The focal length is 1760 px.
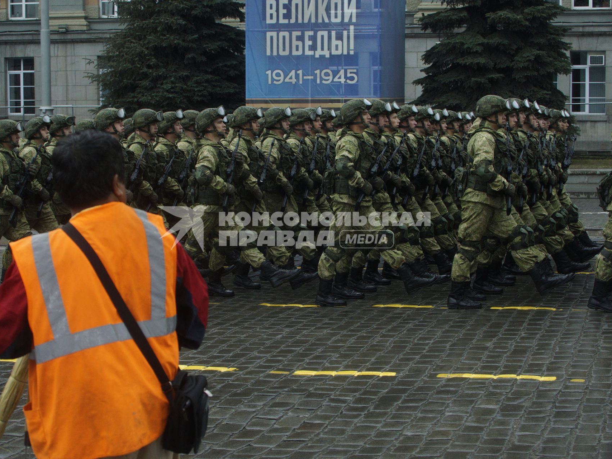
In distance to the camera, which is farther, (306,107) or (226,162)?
(306,107)

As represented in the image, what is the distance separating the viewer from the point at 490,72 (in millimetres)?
43035

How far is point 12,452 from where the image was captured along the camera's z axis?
970cm

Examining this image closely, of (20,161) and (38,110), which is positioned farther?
(38,110)

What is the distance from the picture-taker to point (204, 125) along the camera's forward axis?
19336 mm

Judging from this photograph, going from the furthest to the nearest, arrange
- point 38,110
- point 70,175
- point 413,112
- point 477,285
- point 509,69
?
point 38,110 > point 509,69 > point 413,112 > point 477,285 > point 70,175

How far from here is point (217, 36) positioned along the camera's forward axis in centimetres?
4861

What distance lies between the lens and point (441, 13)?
144 ft

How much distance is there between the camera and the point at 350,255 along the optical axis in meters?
18.2

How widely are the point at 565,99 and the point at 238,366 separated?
32.2 metres

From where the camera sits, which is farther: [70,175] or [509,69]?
[509,69]

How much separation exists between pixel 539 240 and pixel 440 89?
25.6 m

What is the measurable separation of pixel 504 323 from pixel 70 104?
48396mm

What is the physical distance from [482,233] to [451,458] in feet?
26.9

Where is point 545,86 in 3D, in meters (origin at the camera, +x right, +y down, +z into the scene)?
(6.02, -3.58, 44.11)

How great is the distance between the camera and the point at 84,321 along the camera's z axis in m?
5.62

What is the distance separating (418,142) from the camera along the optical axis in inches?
848

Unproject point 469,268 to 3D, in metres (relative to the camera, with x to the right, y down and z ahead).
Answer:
(1.60, 0.38, 17.25)

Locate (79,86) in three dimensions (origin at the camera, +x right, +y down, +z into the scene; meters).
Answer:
(-8.08, -5.09, 62.47)

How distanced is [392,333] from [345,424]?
483 centimetres

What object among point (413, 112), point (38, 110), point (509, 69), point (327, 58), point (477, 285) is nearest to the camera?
point (477, 285)

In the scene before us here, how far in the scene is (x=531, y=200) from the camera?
2054cm

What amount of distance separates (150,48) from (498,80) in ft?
32.6
